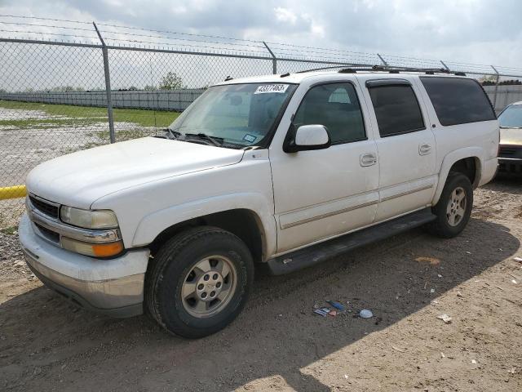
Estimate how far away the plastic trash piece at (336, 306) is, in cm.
385.0
